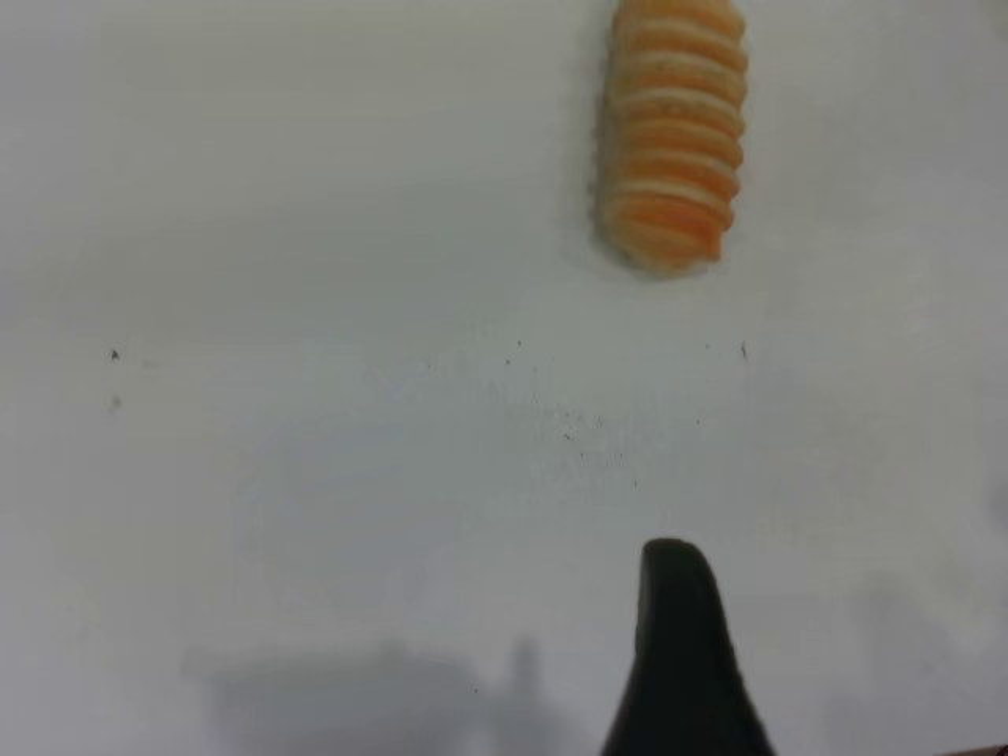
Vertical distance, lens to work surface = 401 mm.
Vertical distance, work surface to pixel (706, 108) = 38 mm.
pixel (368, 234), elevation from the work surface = 0 mm.
